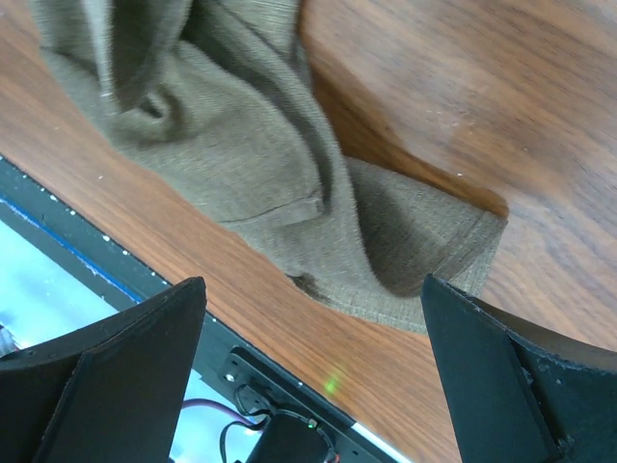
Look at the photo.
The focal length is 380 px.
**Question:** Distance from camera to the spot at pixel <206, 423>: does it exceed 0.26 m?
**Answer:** yes

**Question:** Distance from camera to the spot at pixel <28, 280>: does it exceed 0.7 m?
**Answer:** no

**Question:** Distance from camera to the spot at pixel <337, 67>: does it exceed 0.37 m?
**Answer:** no

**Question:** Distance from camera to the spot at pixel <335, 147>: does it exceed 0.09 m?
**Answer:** yes

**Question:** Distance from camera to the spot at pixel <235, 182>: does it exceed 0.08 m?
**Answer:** yes

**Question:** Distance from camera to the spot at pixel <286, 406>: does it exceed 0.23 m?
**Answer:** yes

